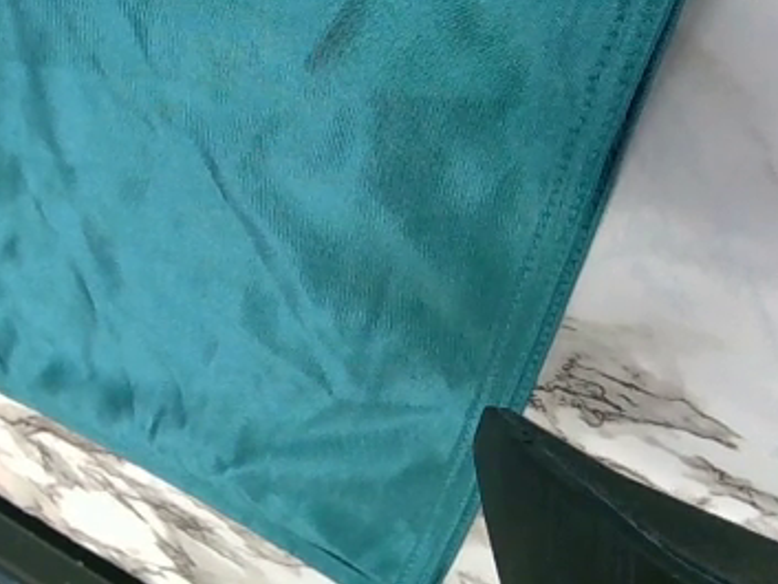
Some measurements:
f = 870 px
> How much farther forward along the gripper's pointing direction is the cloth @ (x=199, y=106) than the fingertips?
8.9 cm
